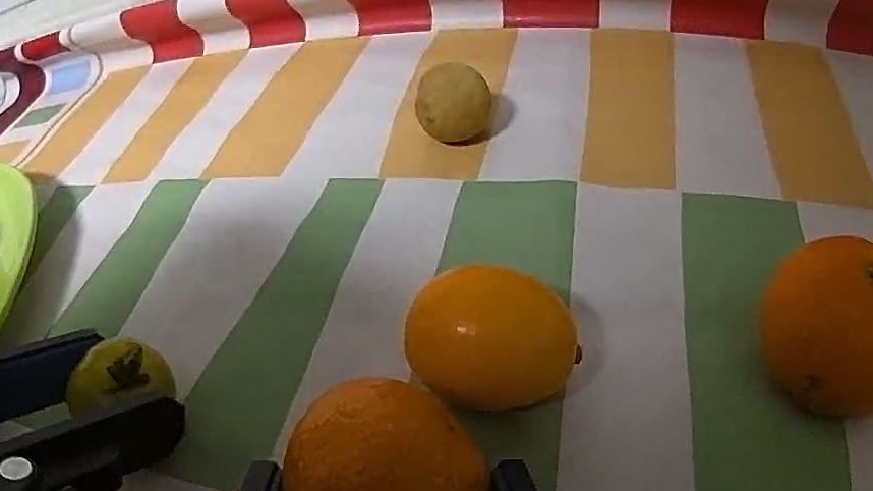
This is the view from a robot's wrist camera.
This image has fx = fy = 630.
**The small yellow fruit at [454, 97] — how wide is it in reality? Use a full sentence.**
The width of the small yellow fruit at [454, 97] is 0.026 m.

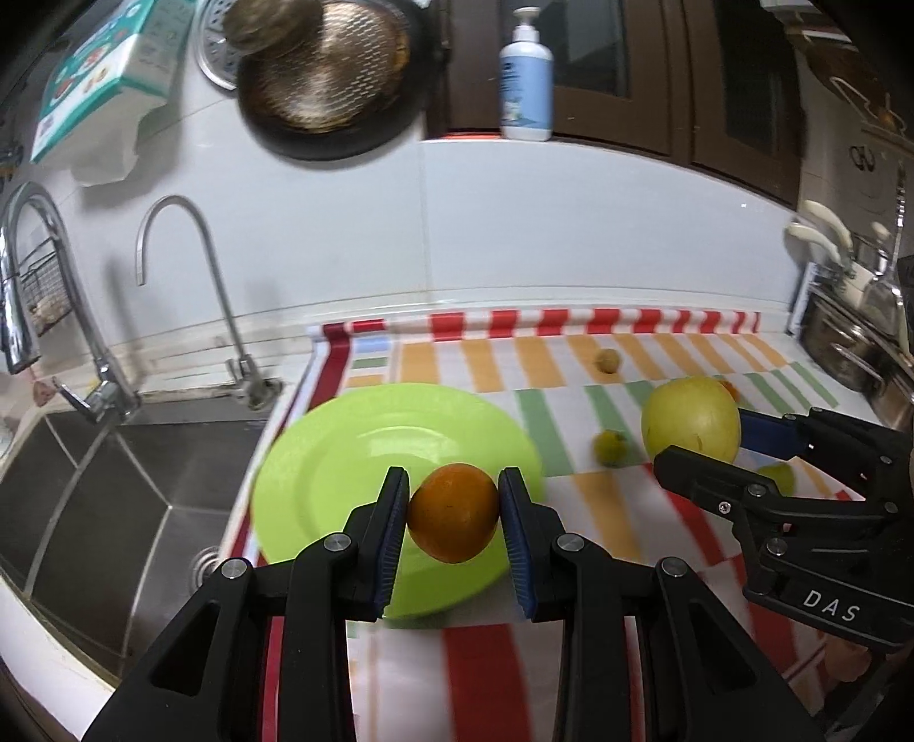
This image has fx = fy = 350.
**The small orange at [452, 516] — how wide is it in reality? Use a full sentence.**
The width of the small orange at [452, 516] is 0.030 m.

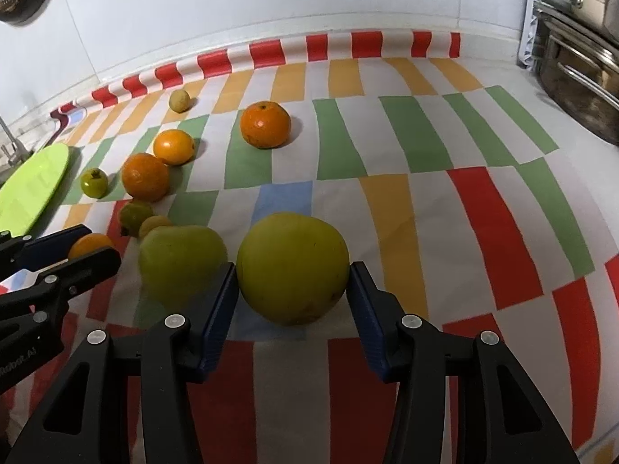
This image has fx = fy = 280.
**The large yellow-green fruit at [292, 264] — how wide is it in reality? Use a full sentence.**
The width of the large yellow-green fruit at [292, 264] is 0.046 m.

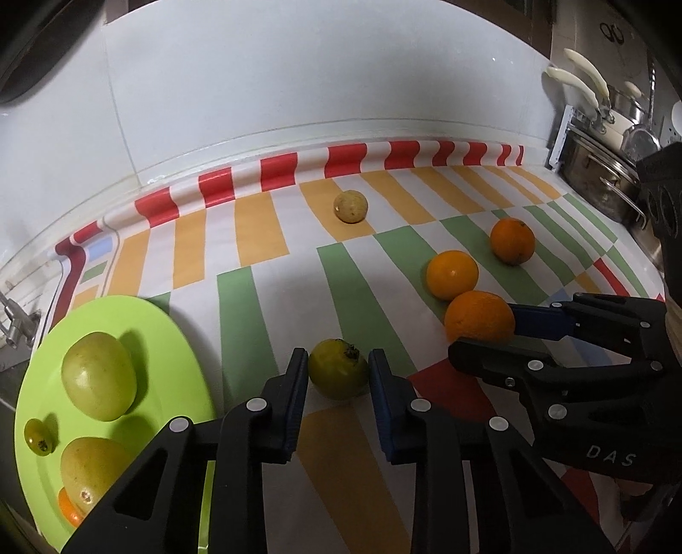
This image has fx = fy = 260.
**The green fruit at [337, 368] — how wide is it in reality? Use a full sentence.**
The width of the green fruit at [337, 368] is 0.029 m.

